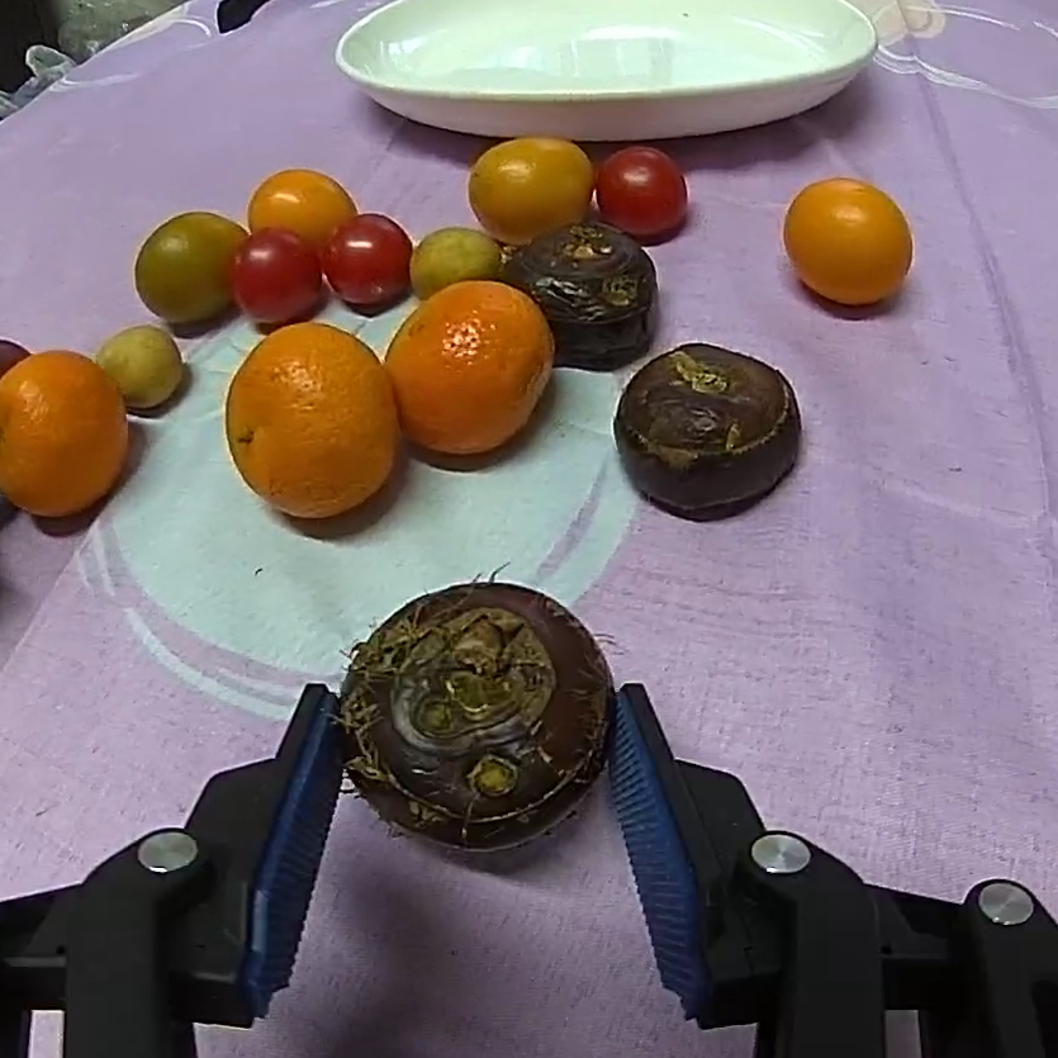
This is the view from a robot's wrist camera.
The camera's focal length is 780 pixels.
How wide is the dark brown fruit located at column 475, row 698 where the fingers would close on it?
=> ~3.9 cm
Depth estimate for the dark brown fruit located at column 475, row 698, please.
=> ~10.8 cm
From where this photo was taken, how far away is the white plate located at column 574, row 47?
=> ~35.2 cm
